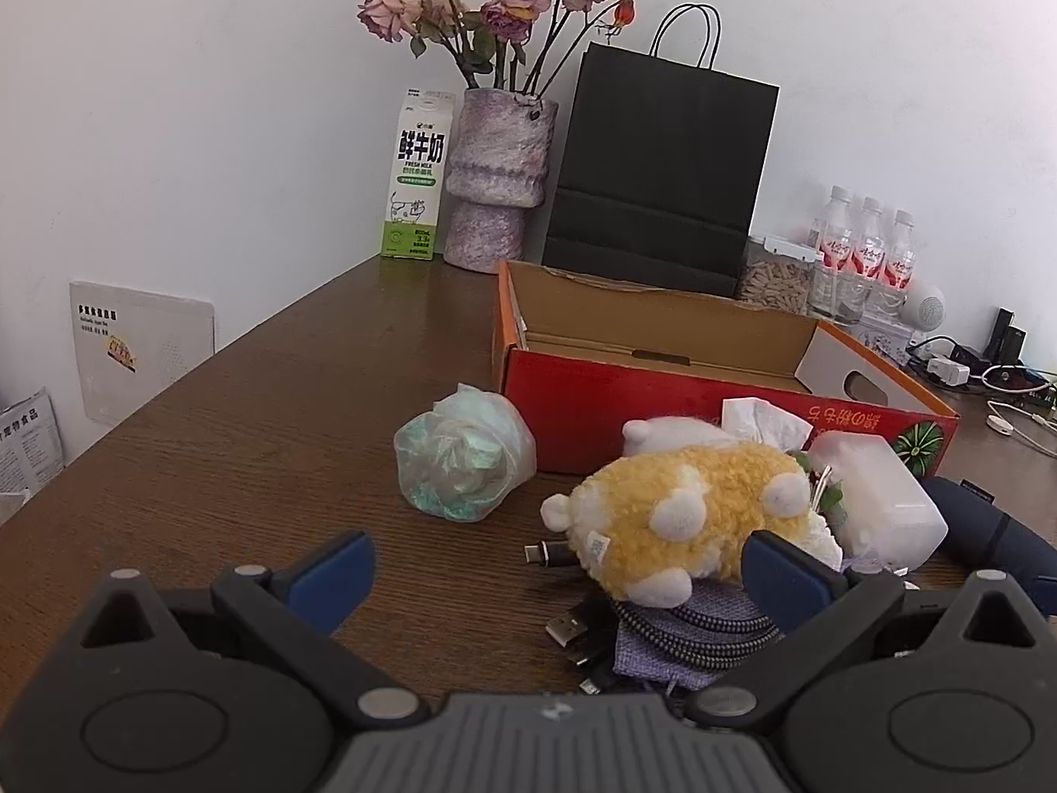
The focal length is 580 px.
The camera sees the open red cardboard box at a depth of 30.9 cm.
The camera sees the milk carton at a depth of 71.2 cm.
The camera sees the bundled plastic bag at <467, 456> at a depth of 25.2 cm.
The camera sees the black paper bag at <660, 170> at a depth of 68.2 cm.
Side to side, the width of the bundled plastic bag at <467, 456> is about 7.0 cm.
From the black paper bag at <660, 170> to the open red cardboard box at <618, 409> it is 48.1 cm.
